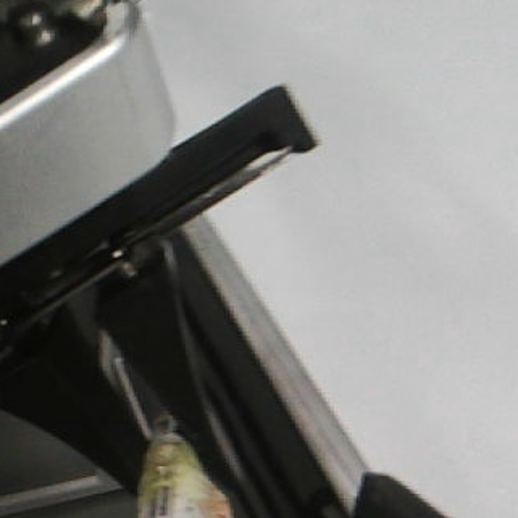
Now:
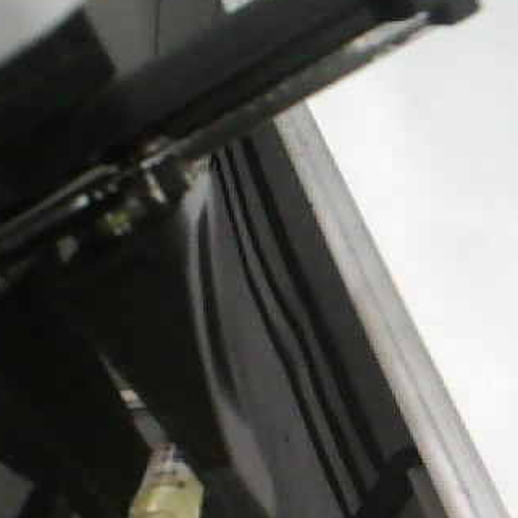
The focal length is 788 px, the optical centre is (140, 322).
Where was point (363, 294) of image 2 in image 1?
[266, 356]
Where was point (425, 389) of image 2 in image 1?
[321, 424]
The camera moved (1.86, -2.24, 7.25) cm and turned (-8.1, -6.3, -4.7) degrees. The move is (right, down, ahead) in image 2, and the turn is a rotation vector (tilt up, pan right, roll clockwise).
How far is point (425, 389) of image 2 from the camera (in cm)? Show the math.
In image 1: (321, 424)
Lens distortion: small
Without the rotation = (321, 424) rotated by (8.1, 6.3, 4.7) degrees = (408, 332)
Disparity in y = 332 - 389 = -57 px
Pixels from centre = 332 - 322 = 10 px
Depth = (focal length * move down - pixels from centre * move ahead) / disparity = (788 * (-2.24) - 10 * 7.25) / (-57) = (-1765.12 - 72.5) / (-57) = -1837.62 / (-57) = 32.2 cm
